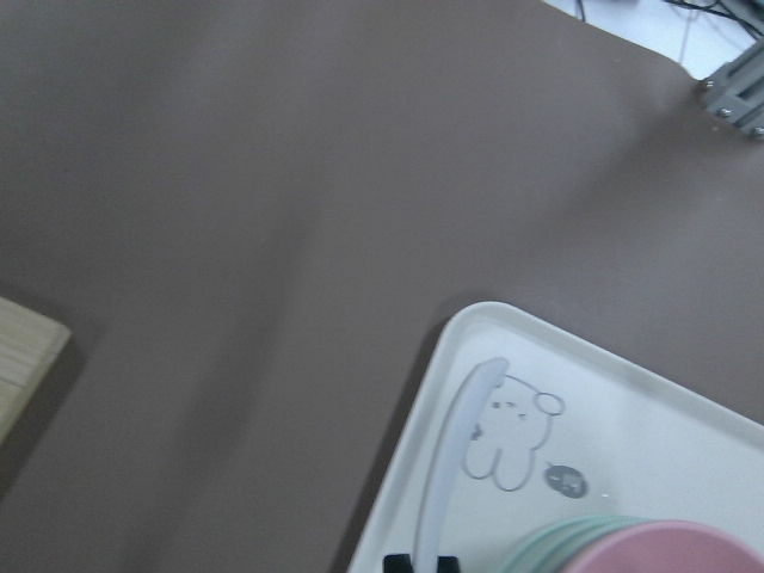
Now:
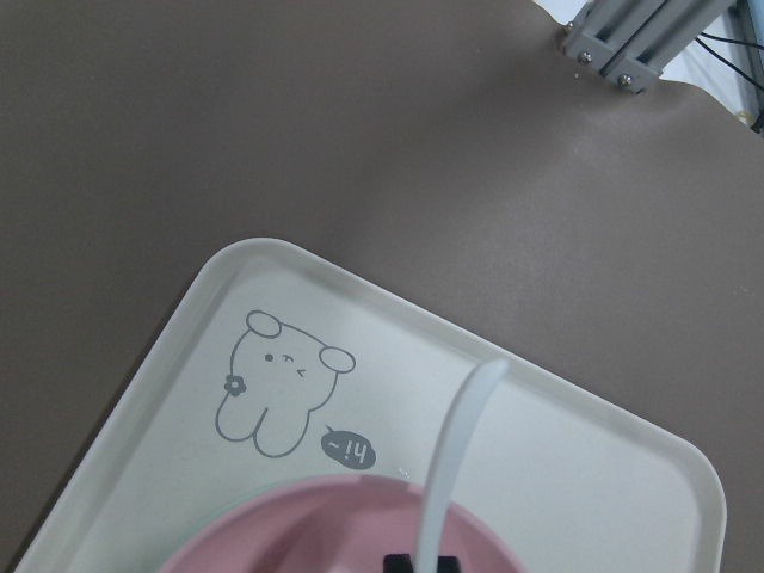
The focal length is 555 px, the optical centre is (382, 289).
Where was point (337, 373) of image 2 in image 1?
[550, 415]
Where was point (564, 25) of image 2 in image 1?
[700, 81]
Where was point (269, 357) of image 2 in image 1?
[496, 405]
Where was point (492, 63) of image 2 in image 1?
[642, 121]
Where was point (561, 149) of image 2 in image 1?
[707, 200]
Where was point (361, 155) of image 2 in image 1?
[545, 217]
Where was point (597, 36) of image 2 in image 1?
[739, 95]
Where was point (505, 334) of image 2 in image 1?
[677, 374]
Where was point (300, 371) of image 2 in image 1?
[521, 416]
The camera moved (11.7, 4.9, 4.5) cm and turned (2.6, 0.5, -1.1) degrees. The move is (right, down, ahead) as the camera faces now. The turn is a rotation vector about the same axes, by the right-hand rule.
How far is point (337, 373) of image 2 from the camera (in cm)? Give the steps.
Match in image 1: (550, 415)
Lens distortion: small
Without the rotation = (550, 415) rotated by (-2.6, -0.5, 1.1) degrees = (544, 445)
Shift in x = 544 - 337 = 207 px
Pixels from centre = 544 - 382 = 162 px
Depth = (focal length * move right - pixels from centre * move ahead) / shift = (555 * 11.7 - 162 * 4.5) / 207 = (6493.5 - 729) / 207 = 5764.5 / 207 = 27.8 cm
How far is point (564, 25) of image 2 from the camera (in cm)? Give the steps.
Match in image 1: (700, 81)
Lens distortion: small
Without the rotation = (700, 81) rotated by (-2.6, -0.5, 1.1) degrees = (692, 116)
Shift in x = 692 - 564 = 128 px
Pixels from centre = 692 - 382 = 310 px
Depth = (focal length * move right - pixels from centre * move ahead) / shift = (555 * 11.7 - 310 * 4.5) / 128 = (6493.5 - 1395) / 128 = 5098.5 / 128 = 39.8 cm
